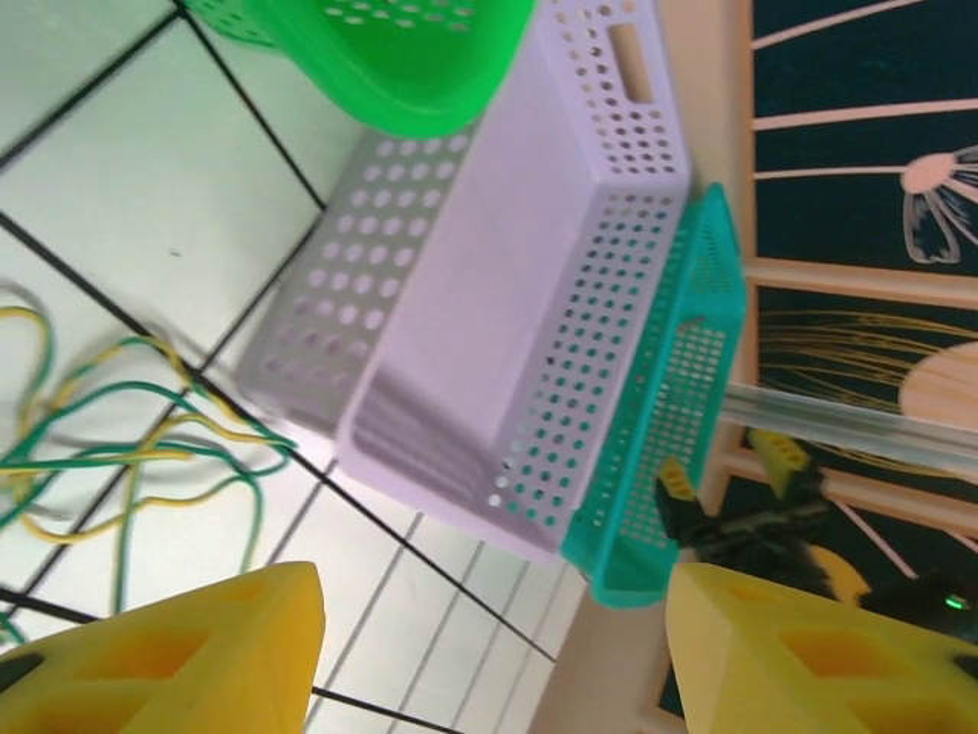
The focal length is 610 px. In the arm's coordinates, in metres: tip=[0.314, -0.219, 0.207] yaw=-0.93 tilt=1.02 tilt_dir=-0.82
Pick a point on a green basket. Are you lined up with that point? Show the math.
Green basket: at (416, 68)
Spot straight below the gripper: left of the picture
Gap right in the picture ≈ 0.130 m
Gap up in the picture ≈ 0.090 m
Picture right, in the arm's axes = (cos(yaw), sin(yaw)) = (cos(-0.93), sin(-0.93)) = (0.598, -0.802)
Picture up, in the arm's axes = (-sin(yaw), cos(yaw)) = (0.802, 0.598)
Move = gap right * picture right + gap up * picture up = 0.130 * (0.598, -0.802) + 0.090 * (0.802, 0.598) = (0.150, -0.050) m
New position = tip + move = (0.314, -0.219) + (0.150, -0.050) = (0.464, -0.269) m
Length of the move = sqrt(0.150^2 + (-0.050)^2) = 0.158 m
Lined up (within 0.02 m)? 0.158 >= 0.02, so no
